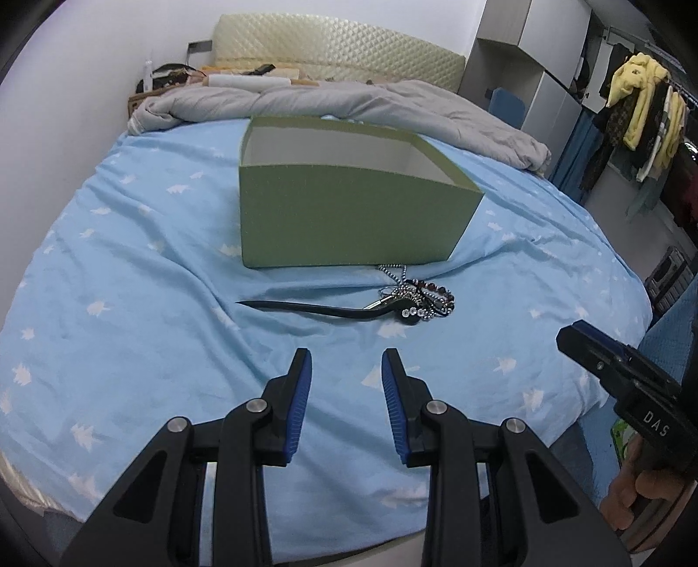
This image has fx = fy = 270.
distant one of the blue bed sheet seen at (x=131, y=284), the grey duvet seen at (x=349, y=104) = grey duvet
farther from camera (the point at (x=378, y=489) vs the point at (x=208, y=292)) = point at (x=208, y=292)
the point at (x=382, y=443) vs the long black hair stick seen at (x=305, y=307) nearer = point at (x=382, y=443)
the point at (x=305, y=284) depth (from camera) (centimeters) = 24.0
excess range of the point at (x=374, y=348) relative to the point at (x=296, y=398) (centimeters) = 13.6
